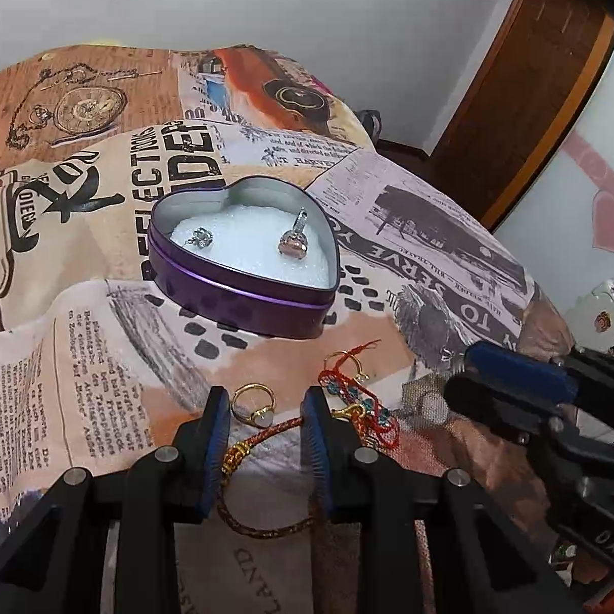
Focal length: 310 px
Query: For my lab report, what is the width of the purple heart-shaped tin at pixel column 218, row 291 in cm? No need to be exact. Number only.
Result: 9
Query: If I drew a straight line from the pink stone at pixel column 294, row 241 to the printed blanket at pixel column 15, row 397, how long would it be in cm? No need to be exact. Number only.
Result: 16
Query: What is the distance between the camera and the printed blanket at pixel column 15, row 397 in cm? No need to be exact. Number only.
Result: 11
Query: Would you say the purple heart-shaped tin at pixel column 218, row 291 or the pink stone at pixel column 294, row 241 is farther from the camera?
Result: pink stone
